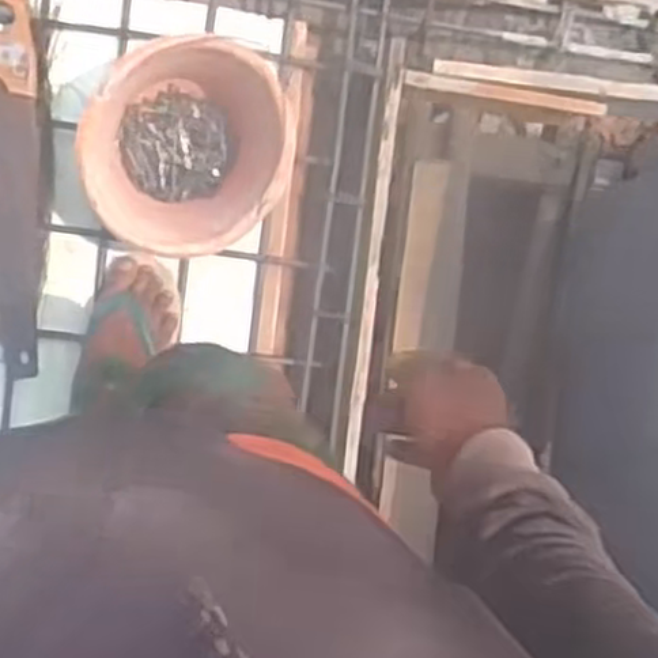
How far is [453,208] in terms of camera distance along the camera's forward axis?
2716 millimetres

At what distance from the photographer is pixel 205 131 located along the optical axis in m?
1.386

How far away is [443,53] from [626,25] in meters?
0.247

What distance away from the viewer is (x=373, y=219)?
55.71 inches

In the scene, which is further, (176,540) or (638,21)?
(638,21)

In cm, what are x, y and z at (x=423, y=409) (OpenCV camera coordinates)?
(6.5, 5.7, 72.8)

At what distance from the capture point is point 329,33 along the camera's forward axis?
155.5 cm

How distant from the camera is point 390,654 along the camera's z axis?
11.00 inches

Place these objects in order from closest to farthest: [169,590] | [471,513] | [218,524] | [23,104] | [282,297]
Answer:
[169,590] < [218,524] < [471,513] < [23,104] < [282,297]

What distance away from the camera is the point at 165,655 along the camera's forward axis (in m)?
0.266

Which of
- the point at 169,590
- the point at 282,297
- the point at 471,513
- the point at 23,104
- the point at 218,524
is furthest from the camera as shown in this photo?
the point at 282,297

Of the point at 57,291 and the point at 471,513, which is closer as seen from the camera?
the point at 471,513

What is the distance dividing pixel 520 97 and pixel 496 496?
3.276 ft

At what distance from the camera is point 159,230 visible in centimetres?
127.1

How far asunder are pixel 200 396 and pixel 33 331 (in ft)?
2.161

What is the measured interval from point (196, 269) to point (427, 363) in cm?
74.0

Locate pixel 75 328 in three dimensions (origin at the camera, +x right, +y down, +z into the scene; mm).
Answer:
(-345, -1, 1375)

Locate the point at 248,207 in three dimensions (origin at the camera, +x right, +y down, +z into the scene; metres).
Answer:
(-0.100, -0.149, 1.264)

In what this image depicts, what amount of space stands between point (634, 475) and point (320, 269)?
3.760 feet

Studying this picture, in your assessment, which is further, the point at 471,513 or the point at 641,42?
the point at 641,42

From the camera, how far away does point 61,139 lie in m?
1.361

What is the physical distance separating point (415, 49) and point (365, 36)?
8.1cm

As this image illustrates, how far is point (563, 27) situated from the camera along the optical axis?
4.857ft
